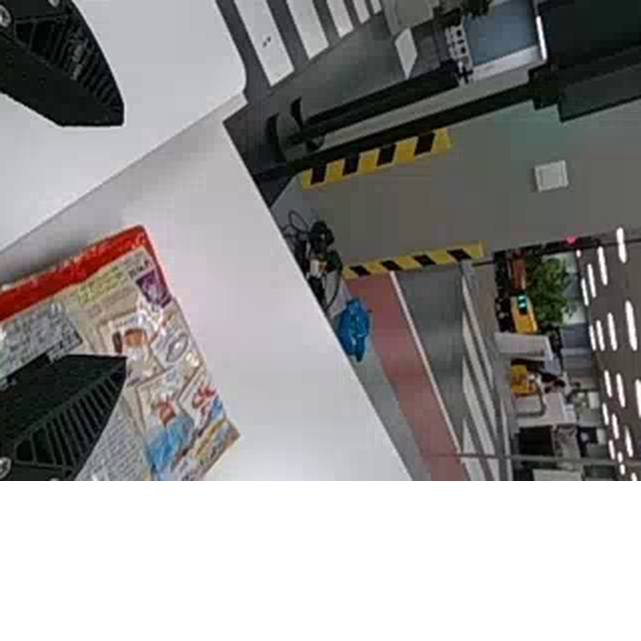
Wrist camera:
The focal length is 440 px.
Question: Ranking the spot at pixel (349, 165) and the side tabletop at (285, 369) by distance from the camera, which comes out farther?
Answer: The spot at pixel (349, 165), I'd say.

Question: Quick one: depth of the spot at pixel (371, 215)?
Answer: Roughly 2.4 m from the viewpoint.

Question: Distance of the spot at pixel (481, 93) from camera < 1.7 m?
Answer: no

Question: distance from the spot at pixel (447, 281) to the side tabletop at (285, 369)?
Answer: I'd say 5.5 m.

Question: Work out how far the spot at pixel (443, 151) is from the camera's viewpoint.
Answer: 2.1 m.

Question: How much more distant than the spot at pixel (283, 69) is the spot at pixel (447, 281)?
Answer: Around 3.3 m, I think.

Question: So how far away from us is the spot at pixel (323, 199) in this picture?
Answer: Maybe 2.4 m.

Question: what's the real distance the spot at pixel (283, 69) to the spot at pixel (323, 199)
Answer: Estimated: 0.8 m.

